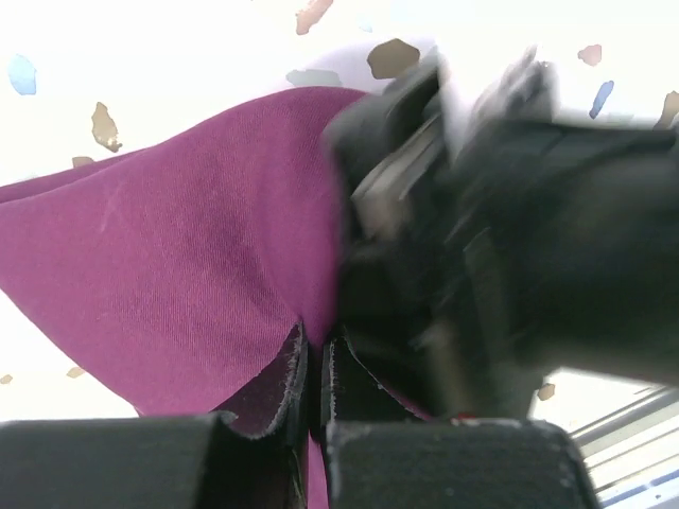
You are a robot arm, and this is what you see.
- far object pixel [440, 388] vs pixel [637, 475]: pixel [637, 475]
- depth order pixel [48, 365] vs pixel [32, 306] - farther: pixel [48, 365]
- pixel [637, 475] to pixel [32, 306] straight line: 16.2 in
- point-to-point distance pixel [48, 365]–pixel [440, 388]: 9.4 in
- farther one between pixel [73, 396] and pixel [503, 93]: pixel [73, 396]
